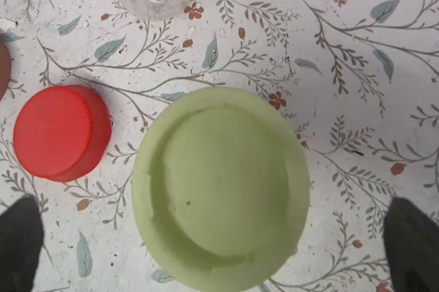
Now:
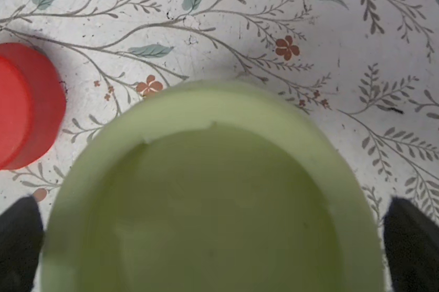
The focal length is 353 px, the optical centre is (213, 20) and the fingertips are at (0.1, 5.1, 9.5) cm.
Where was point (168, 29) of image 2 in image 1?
[191, 81]
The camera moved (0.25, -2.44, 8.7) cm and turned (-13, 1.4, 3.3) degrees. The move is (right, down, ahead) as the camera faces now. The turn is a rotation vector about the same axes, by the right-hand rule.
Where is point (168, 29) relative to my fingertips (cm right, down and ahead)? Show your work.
Match in image 1: (191, 81)
Lens distortion: small, but non-square pixels can throw off triangulation
Depth by eye ≈ 22.5 cm
Right of the camera = (x − centre x) × depth ÷ focal length = (168 − 213) × 22.5 ÷ 353 = -2.9 cm
Down from the camera = (y − centre y) × depth ÷ focal length = (29 − 20) × 22.5 ÷ 353 = 0.6 cm
Offset = (right, down, depth) − fingertips = (-2.9, 0.6, 22.5) − (0.1, 5.1, 9.5) = (-3.0, -4.5, 13.0) cm
Would closing now pinch that exact spot? no
